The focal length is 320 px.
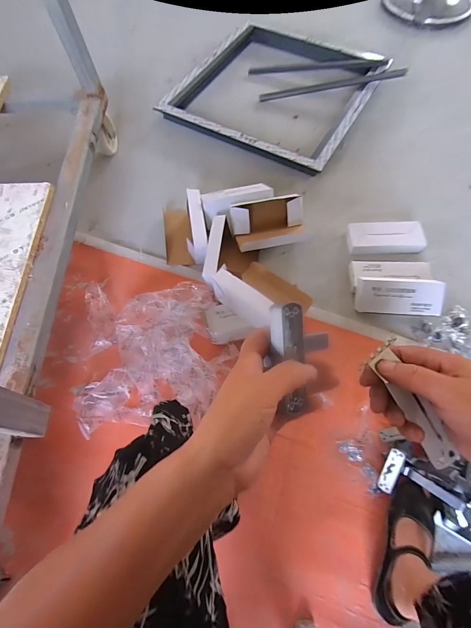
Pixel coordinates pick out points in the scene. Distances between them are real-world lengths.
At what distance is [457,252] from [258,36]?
1.286 m

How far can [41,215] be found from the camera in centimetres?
80.2

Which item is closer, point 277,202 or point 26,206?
point 26,206

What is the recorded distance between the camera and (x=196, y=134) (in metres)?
1.187

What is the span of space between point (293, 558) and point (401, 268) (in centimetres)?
79.9

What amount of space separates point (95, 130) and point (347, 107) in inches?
37.15

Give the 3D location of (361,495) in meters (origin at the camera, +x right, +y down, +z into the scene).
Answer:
(0.284, 0.408, 0.730)

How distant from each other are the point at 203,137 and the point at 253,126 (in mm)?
232

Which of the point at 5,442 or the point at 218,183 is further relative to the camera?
the point at 218,183

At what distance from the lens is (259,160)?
1142mm

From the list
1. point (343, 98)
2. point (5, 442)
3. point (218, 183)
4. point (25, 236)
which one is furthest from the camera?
point (343, 98)

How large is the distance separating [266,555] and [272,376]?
0.662m

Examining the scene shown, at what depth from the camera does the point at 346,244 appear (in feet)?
3.448

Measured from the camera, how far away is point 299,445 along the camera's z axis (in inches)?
31.09

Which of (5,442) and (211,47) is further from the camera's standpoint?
(211,47)

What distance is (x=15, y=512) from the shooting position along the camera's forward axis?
0.729 m

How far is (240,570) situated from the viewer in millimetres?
684

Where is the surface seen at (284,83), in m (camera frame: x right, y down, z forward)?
(0.207, -0.979, 1.375)

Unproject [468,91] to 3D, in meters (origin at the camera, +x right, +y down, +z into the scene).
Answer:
(0.919, -0.878, 1.281)

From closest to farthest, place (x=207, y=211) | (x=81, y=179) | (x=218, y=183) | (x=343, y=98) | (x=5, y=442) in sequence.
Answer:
1. (x=5, y=442)
2. (x=81, y=179)
3. (x=207, y=211)
4. (x=218, y=183)
5. (x=343, y=98)

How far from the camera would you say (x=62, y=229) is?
2.608 ft

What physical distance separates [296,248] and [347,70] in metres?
0.917

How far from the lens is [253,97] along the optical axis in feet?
4.427
